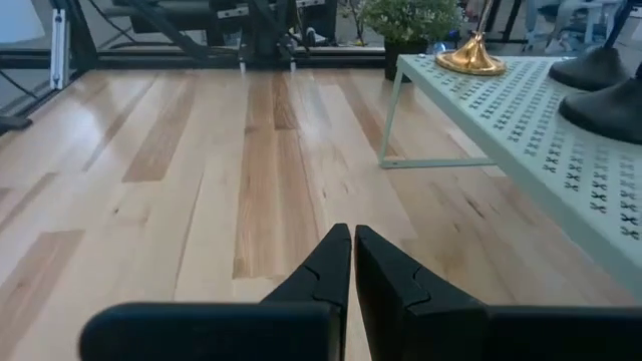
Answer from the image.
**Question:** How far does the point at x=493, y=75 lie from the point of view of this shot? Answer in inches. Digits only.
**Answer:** 12

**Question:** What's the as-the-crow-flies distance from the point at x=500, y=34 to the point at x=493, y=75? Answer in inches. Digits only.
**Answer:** 177

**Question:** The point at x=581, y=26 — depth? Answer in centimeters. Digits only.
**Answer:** 331

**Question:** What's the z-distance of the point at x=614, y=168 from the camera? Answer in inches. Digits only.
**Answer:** 7

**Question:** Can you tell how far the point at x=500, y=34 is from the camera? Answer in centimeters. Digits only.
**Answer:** 394

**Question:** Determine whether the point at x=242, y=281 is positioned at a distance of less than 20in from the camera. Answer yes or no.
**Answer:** Yes

